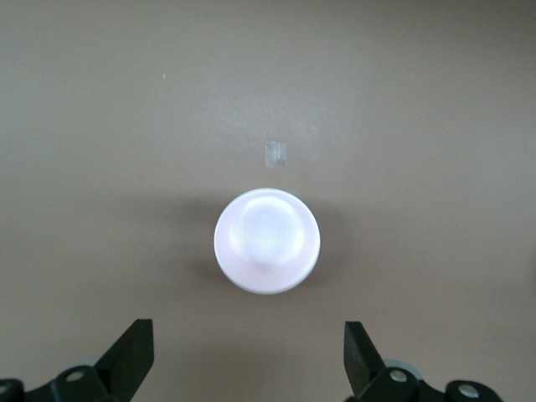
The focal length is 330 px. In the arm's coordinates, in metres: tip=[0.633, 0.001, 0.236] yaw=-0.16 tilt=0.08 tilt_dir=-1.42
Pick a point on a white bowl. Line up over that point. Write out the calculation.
White bowl: pixel (266, 234)
Going straight down, the gripper lands at: (257, 224)
Gap right in the picture ≈ 0.010 m
Gap up in the picture ≈ -0.015 m
Picture right, in the arm's axes = (cos(yaw), sin(yaw)) = (cos(-0.16), sin(-0.16)) = (0.987, -0.159)
Picture up, in the arm's axes = (-sin(yaw), cos(yaw)) = (0.159, 0.987)
Move = gap right · picture right + gap up · picture up = 0.010 · (0.987, -0.159) + (-0.015) · (0.159, 0.987) = (0.007, -0.016) m
Target = tip + move = (0.633, 0.001) + (0.007, -0.016) = (0.640, -0.015) m
Length of the move = √(0.007² + (-0.016)²) = 0.017 m
Lined up before the move (within 0.02 m)? 0.017 < 0.02, so yes
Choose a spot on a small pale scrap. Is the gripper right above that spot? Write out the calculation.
Small pale scrap: pixel (276, 150)
Going straight down, the gripper lands at: (257, 224)
Gap right in the picture ≈ 0.025 m
Gap up in the picture ≈ 0.089 m
Picture right, in the arm's axes = (cos(yaw), sin(yaw)) = (cos(-0.16), sin(-0.16)) = (0.987, -0.159)
Picture up, in the arm's axes = (-sin(yaw), cos(yaw)) = (0.159, 0.987)
Move = gap right · picture right + gap up · picture up = 0.025 · (0.987, -0.159) + 0.089 · (0.159, 0.987) = (0.039, 0.084) m
Target = tip + move = (0.633, 0.001) + (0.039, 0.084) = (0.672, 0.085) m
Length of the move = √(0.039² + 0.084²) = 0.093 m
Lined up (within 0.02 m)? 0.093 ≥ 0.02, so no
